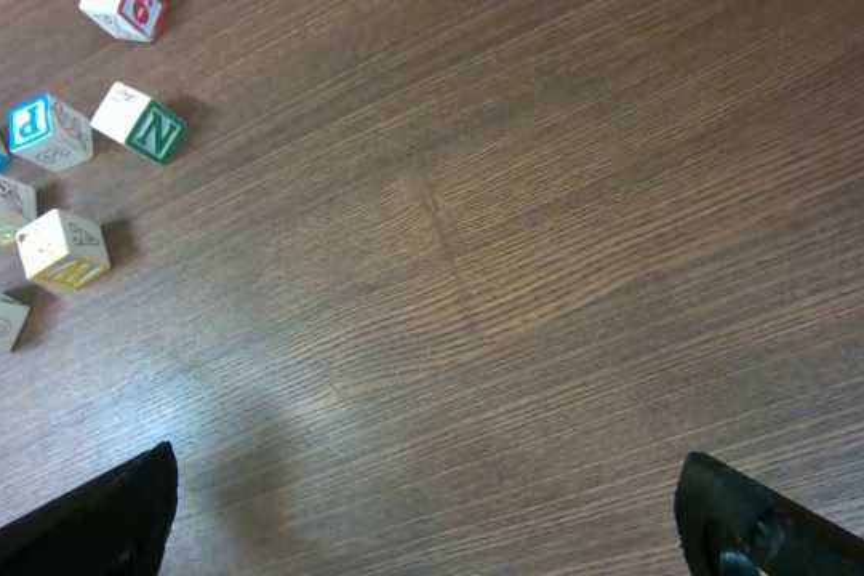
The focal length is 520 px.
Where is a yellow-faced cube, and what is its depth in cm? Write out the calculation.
Location: (64, 255)
Endpoints: (52, 212), (73, 289)
Size in the image = √((73 - 52)² + (289 - 212)²) = 80 px
Real size ≈ 4.5 cm
Depth = focal length × real size / size in the image = 520 × 4.5 / 80 = 29.2 cm
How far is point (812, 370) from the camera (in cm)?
20.5
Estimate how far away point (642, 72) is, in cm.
24.9
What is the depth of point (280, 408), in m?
0.258
